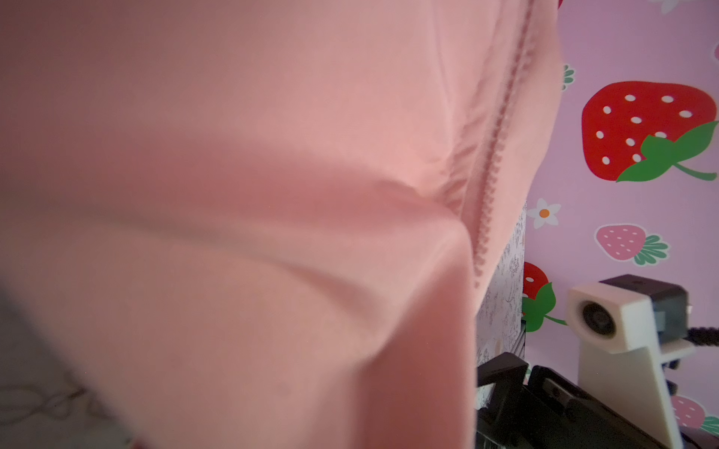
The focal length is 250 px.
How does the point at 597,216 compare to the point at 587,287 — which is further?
the point at 597,216

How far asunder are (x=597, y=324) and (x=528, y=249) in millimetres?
507

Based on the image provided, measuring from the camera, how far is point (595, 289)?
156 millimetres

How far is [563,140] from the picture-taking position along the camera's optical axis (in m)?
0.54

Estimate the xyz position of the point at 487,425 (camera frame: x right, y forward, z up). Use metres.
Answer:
(0.107, 0.195, -0.137)

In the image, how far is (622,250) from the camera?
1.596ft

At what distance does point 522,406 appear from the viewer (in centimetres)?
20.0

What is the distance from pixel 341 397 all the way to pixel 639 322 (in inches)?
6.50

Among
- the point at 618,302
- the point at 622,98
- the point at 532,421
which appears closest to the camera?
the point at 618,302

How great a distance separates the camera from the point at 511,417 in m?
0.20

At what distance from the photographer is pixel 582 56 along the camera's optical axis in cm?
52.3

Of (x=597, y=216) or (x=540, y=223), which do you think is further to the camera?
(x=540, y=223)

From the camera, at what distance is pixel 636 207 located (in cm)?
47.5

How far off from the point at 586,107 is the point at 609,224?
0.23 m

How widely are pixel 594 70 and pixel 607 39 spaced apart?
5.2cm

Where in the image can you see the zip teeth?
(490, 186)

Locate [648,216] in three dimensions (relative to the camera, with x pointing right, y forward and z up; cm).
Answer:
(55.2, 46.5, 3.4)

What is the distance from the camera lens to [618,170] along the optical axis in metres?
0.49
